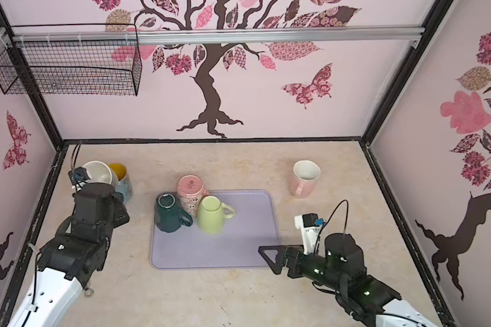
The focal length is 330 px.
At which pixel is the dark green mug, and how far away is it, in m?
(170, 216), 0.944 m
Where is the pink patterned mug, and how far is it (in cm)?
(302, 181), 98.7 cm
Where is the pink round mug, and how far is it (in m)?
(191, 189), 0.960 m
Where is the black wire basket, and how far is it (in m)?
(74, 59), 0.964 m
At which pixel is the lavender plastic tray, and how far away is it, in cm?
(253, 224), 100.1 cm
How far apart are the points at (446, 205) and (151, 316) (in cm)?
81.0
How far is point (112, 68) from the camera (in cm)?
82.3
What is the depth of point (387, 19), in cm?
93.6
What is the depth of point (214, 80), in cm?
110.2
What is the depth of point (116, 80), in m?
0.866
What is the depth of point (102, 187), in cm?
58.6
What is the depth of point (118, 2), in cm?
88.7
